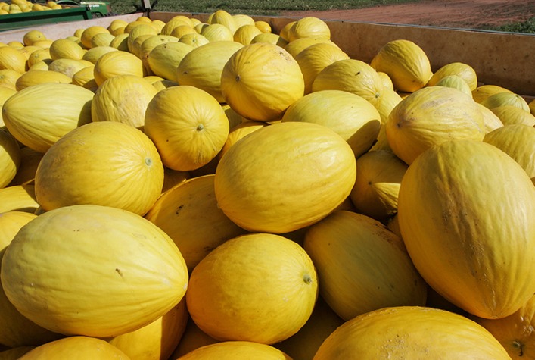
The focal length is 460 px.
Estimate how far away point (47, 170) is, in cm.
72.7
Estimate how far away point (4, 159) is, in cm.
88.0
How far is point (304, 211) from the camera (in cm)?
67.4
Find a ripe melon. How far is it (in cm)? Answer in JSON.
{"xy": [284, 177], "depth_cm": 65.9}
